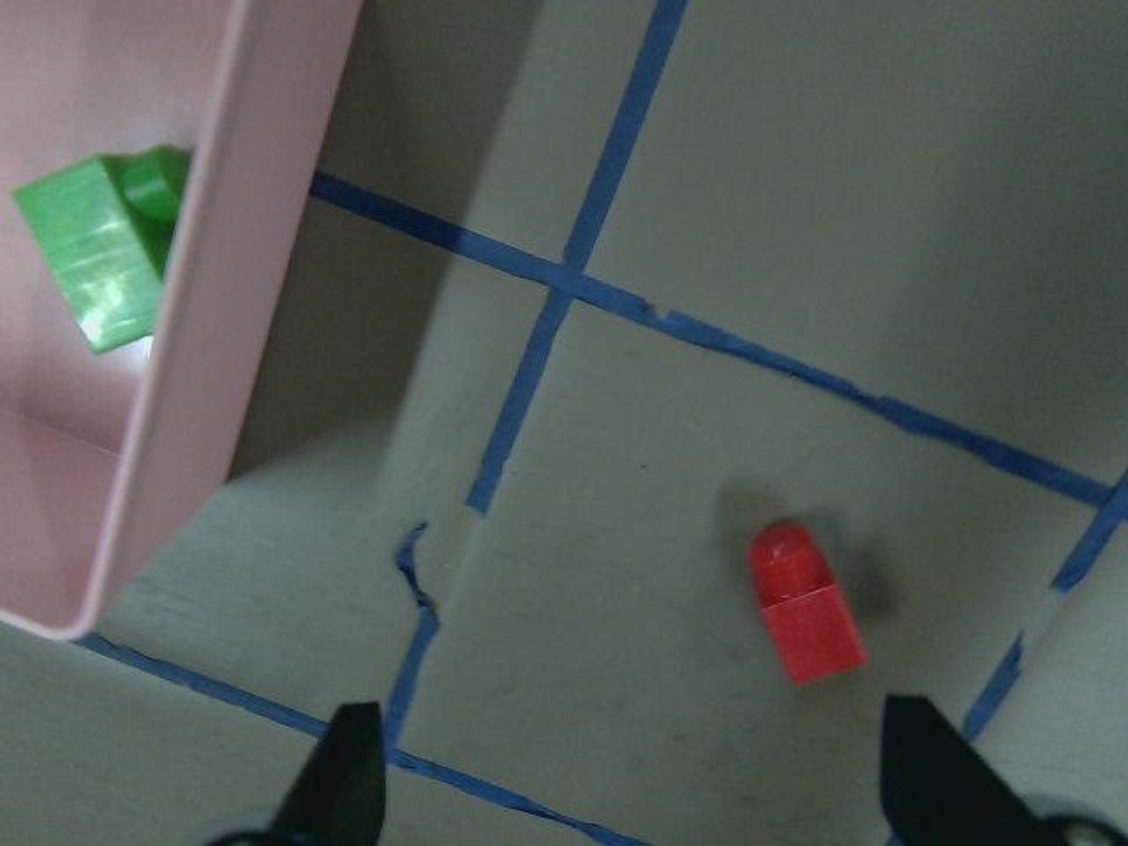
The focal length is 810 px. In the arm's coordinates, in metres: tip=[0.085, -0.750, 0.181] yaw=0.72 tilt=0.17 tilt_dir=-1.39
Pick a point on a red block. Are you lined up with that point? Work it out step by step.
Red block: pixel (804, 608)
Where the gripper would land: (635, 465)
Offset right in the image ≈ 0.064 m
Offset up in the image ≈ -0.047 m
Image right, in the arm's axes = (cos(yaw), sin(yaw)) = (cos(0.72), sin(0.72)) = (0.752, 0.659)
Image up, in the arm's axes = (-sin(yaw), cos(yaw)) = (-0.659, 0.752)
Move = offset right × image right + offset up × image up = 0.064 × (0.752, 0.659) + (-0.047) × (-0.659, 0.752) = (0.079, 0.007) m
Target = tip + move = (0.085, -0.750) + (0.079, 0.007) = (0.164, -0.743) m
Length of the move = √(0.079² + 0.007²) = 0.079 m
Lined up (within 0.02 m)? 0.079 ≥ 0.02, so no
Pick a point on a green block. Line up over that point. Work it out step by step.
Green block: pixel (99, 215)
Where the gripper would land: (635, 465)
Offset right in the image ≈ -0.187 m
Offset up in the image ≈ 0.101 m
Image right, in the arm's axes = (cos(yaw), sin(yaw)) = (cos(0.72), sin(0.72)) = (0.752, 0.659)
Image up, in the arm's axes = (-sin(yaw), cos(yaw)) = (-0.659, 0.752)
Move = offset right × image right + offset up × image up = -0.187 × (0.752, 0.659) + 0.101 × (-0.659, 0.752) = (-0.207, -0.047) m
Target = tip + move = (0.085, -0.750) + (-0.207, -0.047) = (-0.122, -0.797) m
Length of the move = √((-0.207)² + (-0.047)²) = 0.212 m
Lined up before moving (within 0.02 m)? 0.212 ≥ 0.02, so no
